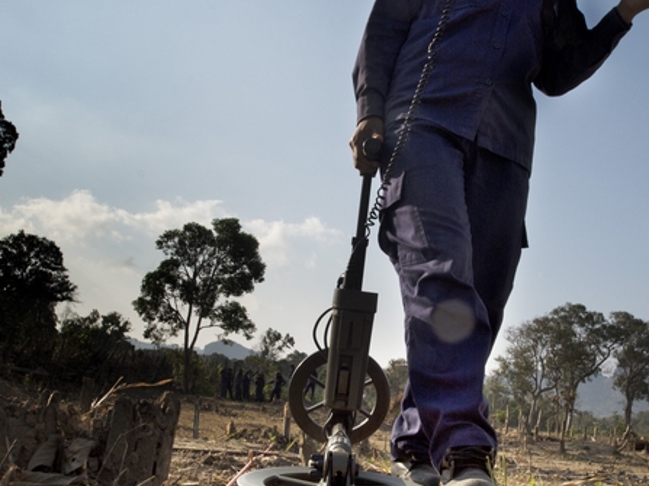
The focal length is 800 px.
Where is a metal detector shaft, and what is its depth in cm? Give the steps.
Position in the image: (352, 327)
Edge pixels: (346, 428), (366, 176)
Apparent size = sqrt((366 - 346)^2 + (428 - 176)^2) = 253 px
Physical size: about 51.0 cm
Distance from the camera = focal length * physical size / apparent size = 800 * 51.0 / 253 = 161.3 cm
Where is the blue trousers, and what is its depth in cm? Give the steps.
Position in the image: (449, 280)
Edge pixels: (440, 463), (455, 135)
Apparent size = sqrt((455 - 440)^2 + (463 - 135)^2) = 328 px
Physical size: about 71.0 cm
Distance from the camera = focal length * physical size / apparent size = 800 * 71.0 / 328 = 173.2 cm
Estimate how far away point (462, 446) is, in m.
1.638
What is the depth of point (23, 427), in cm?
123.6
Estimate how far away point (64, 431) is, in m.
1.268
